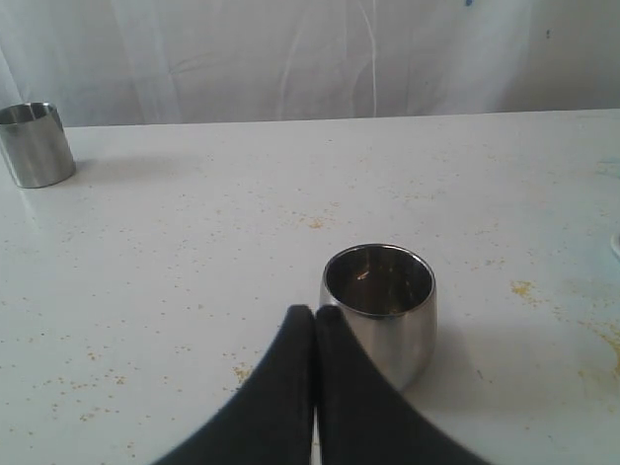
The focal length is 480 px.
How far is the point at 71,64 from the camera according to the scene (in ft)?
2.452

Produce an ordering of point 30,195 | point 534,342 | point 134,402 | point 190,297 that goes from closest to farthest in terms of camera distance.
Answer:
point 134,402 → point 534,342 → point 190,297 → point 30,195

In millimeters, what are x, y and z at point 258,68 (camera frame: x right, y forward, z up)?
(-80, 743, 254)

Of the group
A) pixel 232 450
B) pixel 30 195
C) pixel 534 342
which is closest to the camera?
pixel 232 450

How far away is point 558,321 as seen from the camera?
358mm

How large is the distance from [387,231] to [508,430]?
0.211 metres

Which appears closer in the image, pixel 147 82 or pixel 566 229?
pixel 566 229

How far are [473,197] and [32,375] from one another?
419 mm

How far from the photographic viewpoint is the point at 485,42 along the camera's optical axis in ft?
2.333

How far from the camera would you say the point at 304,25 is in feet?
2.322

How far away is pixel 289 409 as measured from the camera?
75mm

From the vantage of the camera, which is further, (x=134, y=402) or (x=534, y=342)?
(x=534, y=342)

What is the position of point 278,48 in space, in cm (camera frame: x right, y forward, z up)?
(-4.7, 72.7, 27.8)

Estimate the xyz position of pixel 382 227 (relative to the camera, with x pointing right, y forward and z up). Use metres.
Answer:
(0.069, 0.464, 0.005)

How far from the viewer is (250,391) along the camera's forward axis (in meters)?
0.081

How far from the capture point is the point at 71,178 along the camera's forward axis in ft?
1.904

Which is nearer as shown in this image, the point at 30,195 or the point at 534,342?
the point at 534,342

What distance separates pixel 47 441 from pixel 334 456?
29.3cm

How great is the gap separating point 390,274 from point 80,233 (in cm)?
31.7

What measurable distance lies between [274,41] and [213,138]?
18.2cm

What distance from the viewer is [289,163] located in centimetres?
59.6

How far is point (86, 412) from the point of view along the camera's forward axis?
0.308m
